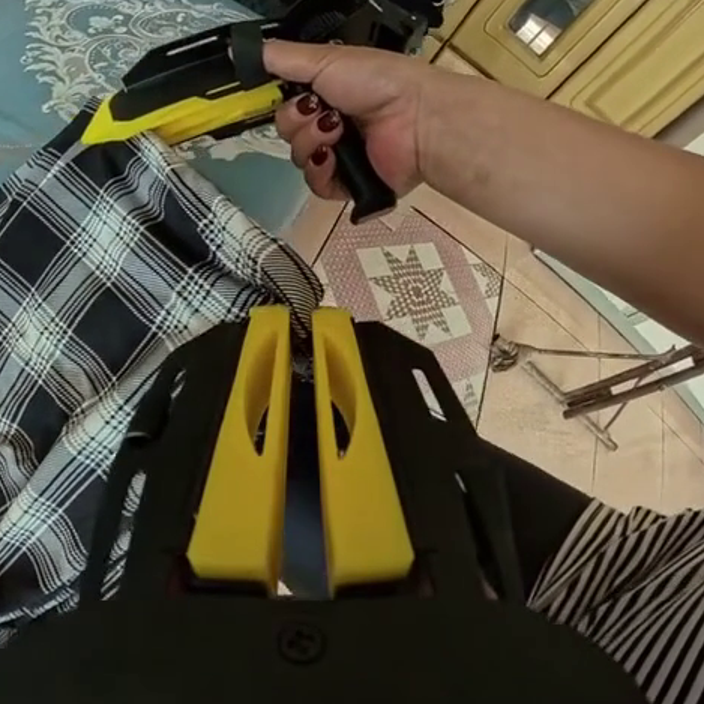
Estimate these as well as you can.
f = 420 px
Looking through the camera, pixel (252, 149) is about 47 cm away.
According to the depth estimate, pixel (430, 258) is 153 cm from the camera.
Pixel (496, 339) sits 155 cm from the camera.
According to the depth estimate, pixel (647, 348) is 216 cm from the camera.
